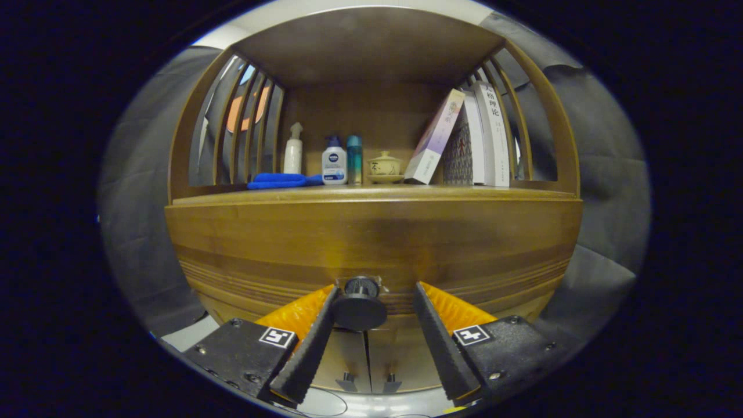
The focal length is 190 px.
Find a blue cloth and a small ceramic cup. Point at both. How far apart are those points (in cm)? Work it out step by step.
Blue cloth: pixel (269, 180), depth ~ 32.7 cm
Small ceramic cup: pixel (383, 164), depth ~ 38.9 cm
Offset across the image ~ 23.4 cm
Depth offset = 38.9 - 32.7 = 6.2 cm
Total distance = sqrt(offset across the image**2 + depth offset**2) = sqrt(23.4**2 + 6.2**2) = 24.2 cm
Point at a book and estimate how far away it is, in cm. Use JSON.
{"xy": [432, 144], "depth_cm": 28.3}
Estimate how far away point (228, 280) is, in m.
0.140
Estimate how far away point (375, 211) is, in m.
0.129
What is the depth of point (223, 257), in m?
0.136
